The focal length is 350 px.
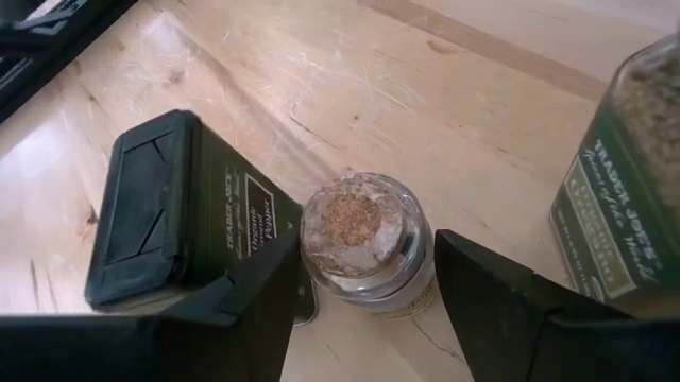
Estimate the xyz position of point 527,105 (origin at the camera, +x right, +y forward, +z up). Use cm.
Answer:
(8.7, 15.7, 3.9)

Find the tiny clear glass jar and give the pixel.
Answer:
(366, 239)

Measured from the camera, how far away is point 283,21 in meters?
0.246

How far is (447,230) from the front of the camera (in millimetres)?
104

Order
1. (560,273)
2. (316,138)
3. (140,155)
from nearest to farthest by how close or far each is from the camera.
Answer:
(140,155) < (560,273) < (316,138)

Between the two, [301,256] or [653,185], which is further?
[301,256]

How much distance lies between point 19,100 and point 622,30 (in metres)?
0.473

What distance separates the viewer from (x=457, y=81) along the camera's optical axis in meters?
0.175

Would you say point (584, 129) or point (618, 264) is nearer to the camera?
point (618, 264)

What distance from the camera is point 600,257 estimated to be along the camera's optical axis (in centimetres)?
9.2

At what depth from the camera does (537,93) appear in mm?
157

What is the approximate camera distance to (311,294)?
148 millimetres

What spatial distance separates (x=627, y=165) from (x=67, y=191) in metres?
0.314

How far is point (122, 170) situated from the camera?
10.4 centimetres

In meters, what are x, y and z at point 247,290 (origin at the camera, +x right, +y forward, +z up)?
(-0.018, 0.067, -0.019)

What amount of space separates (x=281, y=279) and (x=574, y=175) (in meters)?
0.085

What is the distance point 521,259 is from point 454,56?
0.362 feet

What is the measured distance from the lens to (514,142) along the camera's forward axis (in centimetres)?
15.1
